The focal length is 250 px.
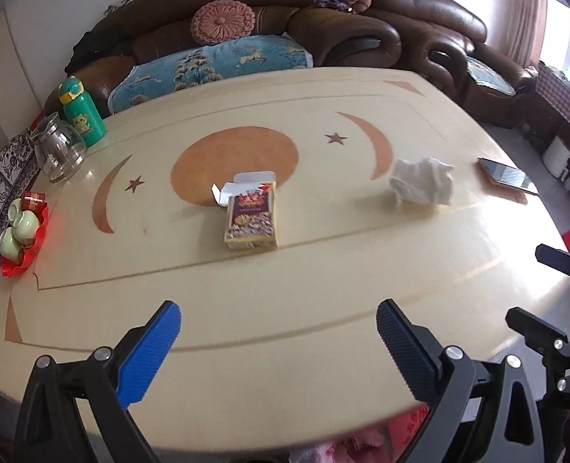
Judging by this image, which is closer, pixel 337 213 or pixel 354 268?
pixel 354 268

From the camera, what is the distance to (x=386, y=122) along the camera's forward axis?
43.5cm

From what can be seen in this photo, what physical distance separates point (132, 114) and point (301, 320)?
673 millimetres

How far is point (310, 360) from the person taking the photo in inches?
8.55

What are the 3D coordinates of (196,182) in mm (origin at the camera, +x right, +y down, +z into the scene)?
(-136, -76, 356)

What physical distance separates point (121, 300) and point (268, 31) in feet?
4.889

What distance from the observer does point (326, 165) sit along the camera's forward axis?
363 mm

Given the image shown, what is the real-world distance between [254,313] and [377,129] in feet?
1.289

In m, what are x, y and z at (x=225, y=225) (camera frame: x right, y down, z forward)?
(-0.077, -0.008, 0.309)

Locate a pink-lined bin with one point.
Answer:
[345,459]

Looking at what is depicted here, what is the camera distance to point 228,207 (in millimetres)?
298

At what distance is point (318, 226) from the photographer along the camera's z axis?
0.303 meters

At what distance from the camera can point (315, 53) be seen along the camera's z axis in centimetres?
89.3

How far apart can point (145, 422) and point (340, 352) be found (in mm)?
229

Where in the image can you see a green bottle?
(80, 118)

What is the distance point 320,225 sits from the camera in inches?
11.94

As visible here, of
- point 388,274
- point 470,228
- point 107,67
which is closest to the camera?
point 388,274

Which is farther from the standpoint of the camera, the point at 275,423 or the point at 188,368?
the point at 188,368

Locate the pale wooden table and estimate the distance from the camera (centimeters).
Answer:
(281, 283), 26.4 centimeters

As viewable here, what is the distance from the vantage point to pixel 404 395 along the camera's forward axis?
0.616 feet

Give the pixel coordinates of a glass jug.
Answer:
(58, 150)

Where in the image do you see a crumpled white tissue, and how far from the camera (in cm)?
(423,182), 29.4 cm
